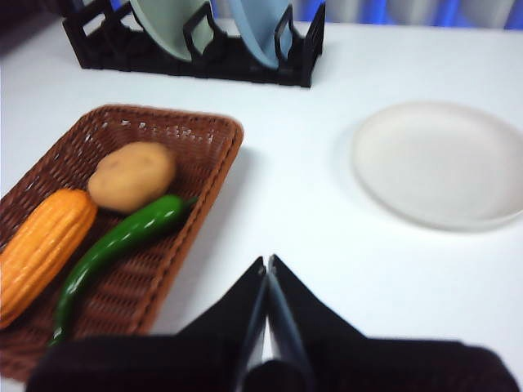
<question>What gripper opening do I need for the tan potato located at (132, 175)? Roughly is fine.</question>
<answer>6 cm</answer>
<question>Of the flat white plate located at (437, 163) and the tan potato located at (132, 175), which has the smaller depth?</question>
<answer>the tan potato</answer>
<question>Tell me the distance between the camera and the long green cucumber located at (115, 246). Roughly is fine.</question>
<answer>33 cm</answer>
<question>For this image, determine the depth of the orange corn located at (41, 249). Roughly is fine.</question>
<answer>31 cm</answer>
